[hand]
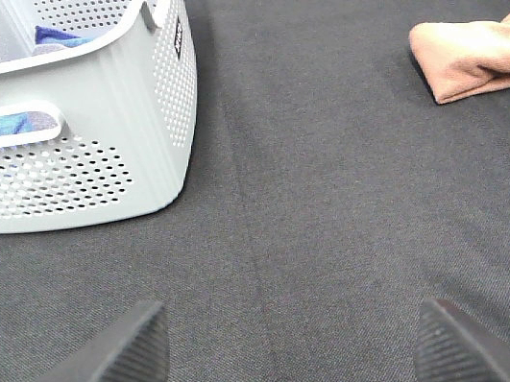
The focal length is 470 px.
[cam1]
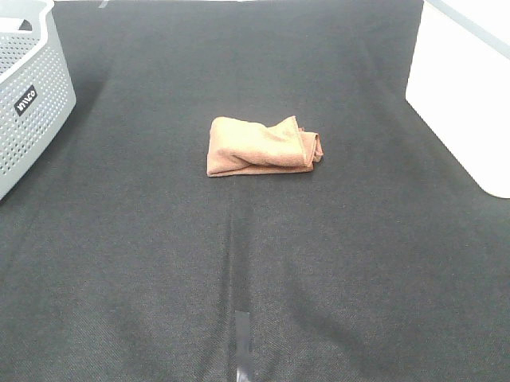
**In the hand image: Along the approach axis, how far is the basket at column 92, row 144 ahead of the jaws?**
roughly 27.2 cm

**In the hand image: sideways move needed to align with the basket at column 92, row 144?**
left: 15.3 cm

